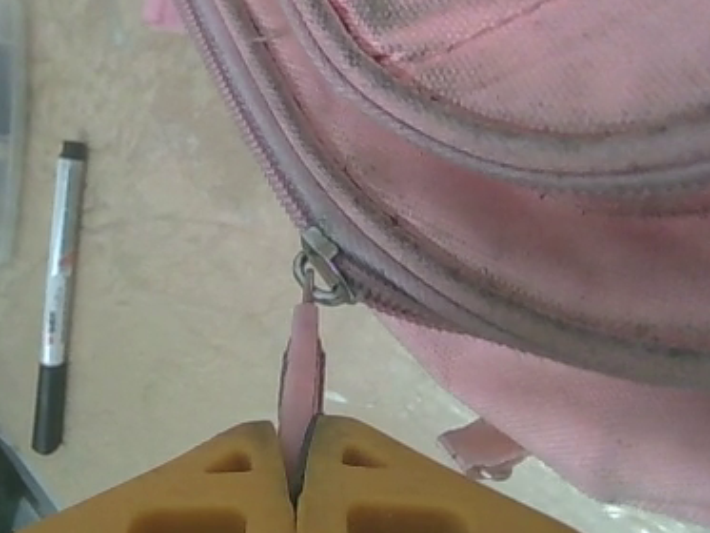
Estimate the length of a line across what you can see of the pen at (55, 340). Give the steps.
Actual span ~ 14.3 cm
Edge pixels: (46, 454), (73, 141)
Apparent span = sqrt((73 - 46)**2 + (454 - 141)**2) = 314 px
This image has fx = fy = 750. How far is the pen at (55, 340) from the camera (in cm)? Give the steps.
Depth = focal length * actual span / apparent span = 750 * 14.3 / 314 = 34.2 cm
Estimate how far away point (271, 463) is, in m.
0.08
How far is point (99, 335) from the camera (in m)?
0.32
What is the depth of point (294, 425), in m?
0.09
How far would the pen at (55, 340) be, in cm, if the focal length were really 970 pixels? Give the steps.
Depth = focal length * actual span / apparent span = 970 * 14.3 / 314 = 44.2 cm
